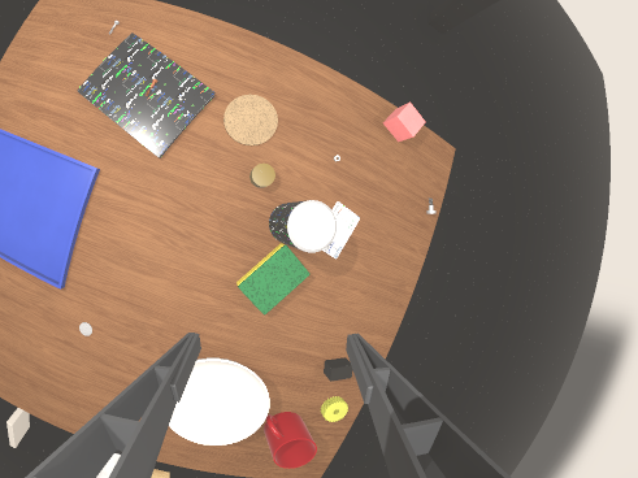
Input: What distance separates point 519,299 from the camera? Round it. Tell me briefly.
Output: It's about 195 cm away.
Input: I'm trying to tell which is farther from the camera, the can at 303,225 or the card at 343,229. Tell me briefly.
Output: The card.
Input: Quick one: depth of the sponge at 273,278? Round it. Tell me briefly.
Output: It's roughly 45 cm from the lens.
Input: Compute the depth of the bowl at 220,403 in camera coordinates. Round it. Tell me briefly.
Output: It's about 46 cm away.
